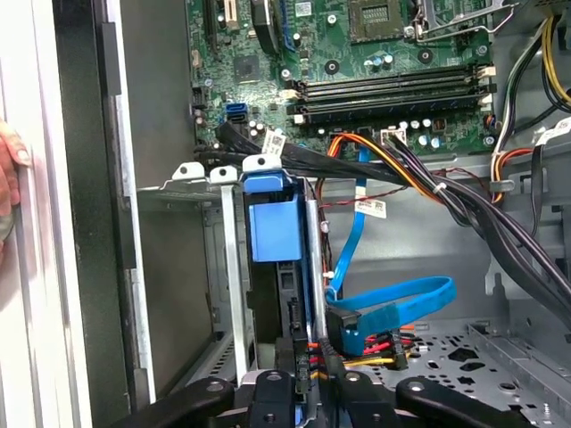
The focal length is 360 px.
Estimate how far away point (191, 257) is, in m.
0.280
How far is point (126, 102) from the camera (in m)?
0.154
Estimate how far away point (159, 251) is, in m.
0.220
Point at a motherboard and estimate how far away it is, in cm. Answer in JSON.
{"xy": [310, 71], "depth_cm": 29.5}
